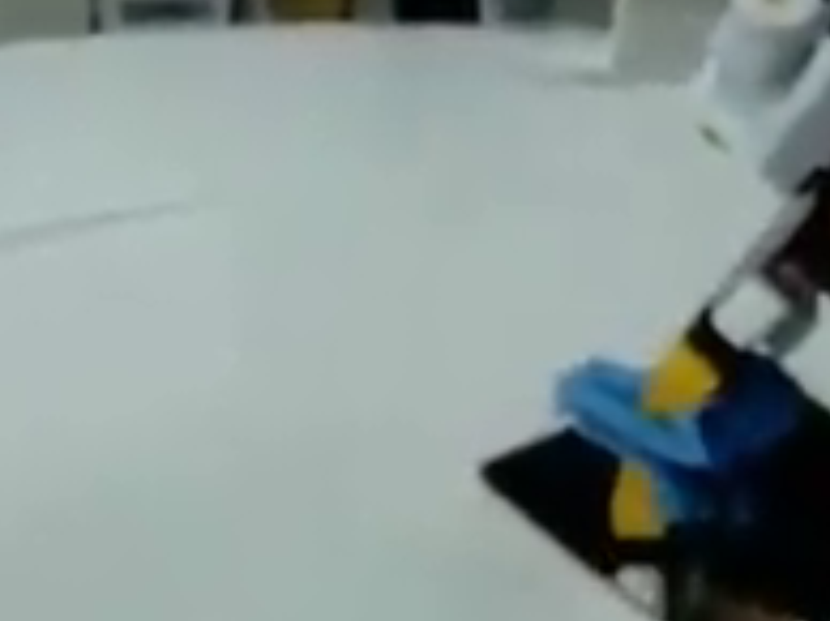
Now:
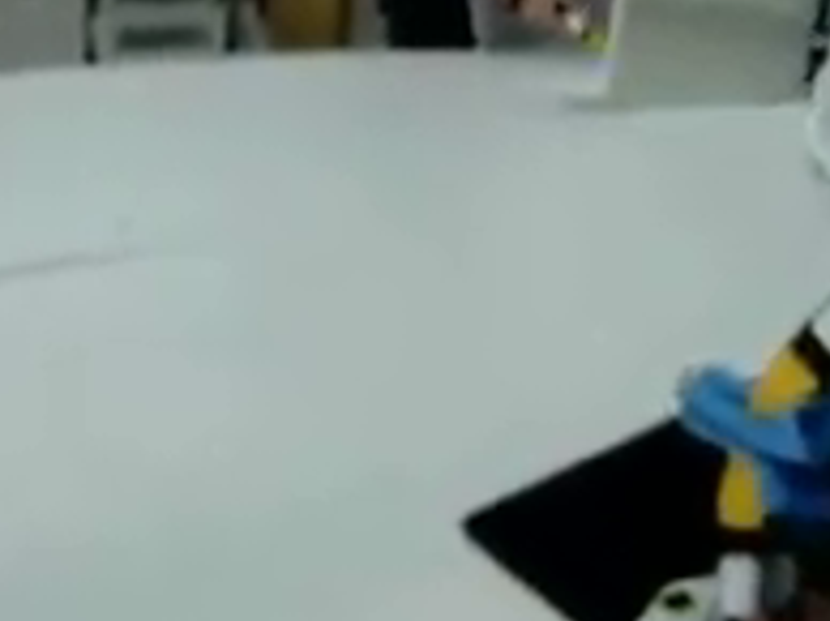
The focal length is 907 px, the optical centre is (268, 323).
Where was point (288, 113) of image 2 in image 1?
[293, 84]
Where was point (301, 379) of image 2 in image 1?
[306, 341]
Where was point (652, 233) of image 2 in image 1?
[653, 205]
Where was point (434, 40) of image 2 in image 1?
[439, 13]
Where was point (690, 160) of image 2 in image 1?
[693, 135]
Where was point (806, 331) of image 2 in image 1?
moved
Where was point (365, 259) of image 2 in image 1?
[370, 226]
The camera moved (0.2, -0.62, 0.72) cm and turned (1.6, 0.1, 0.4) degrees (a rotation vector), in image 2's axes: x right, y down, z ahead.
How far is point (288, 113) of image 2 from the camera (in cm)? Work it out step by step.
In image 1: (293, 84)
Lens distortion: small
With the camera's turn undone = (293, 84) rotated by (-1.6, -0.1, -0.4) degrees = (290, 111)
Parallax in x = 290 − 288 = 2 px, too small to triangulate
Estimated depth ≈ 100.8 cm
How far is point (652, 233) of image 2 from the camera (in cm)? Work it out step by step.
In image 1: (653, 205)
Lens distortion: too large to triangulate
Estimated depth ≈ 74.1 cm
